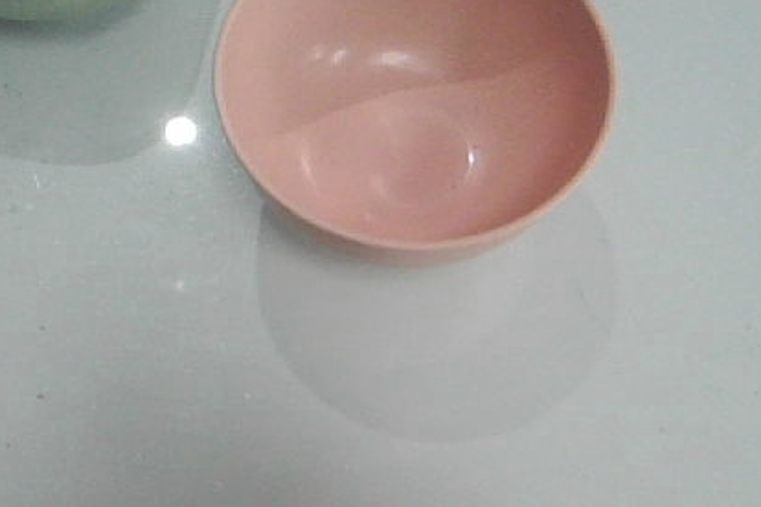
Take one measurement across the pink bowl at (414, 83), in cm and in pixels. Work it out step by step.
True size ~ 13.3 cm
Edge pixels: (217, 93), (611, 93)
Size in pixels = 611 - 217 = 394 px
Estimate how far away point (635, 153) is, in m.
0.362
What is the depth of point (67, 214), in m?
0.357
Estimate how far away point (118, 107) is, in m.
0.372
